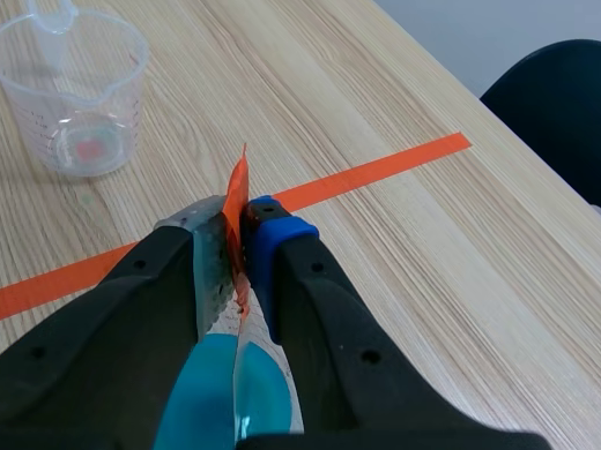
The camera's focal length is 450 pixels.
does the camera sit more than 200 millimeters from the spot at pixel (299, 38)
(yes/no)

yes

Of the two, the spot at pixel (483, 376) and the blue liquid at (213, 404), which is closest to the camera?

The blue liquid at (213, 404) is closest.

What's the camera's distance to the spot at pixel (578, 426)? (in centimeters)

About 30.8 centimeters from the camera.

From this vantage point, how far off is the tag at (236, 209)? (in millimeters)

Depth: 120 millimeters.

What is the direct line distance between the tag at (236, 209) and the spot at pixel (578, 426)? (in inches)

It's about 12.1 inches.

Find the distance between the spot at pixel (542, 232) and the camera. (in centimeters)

It's 40.3 centimeters away.

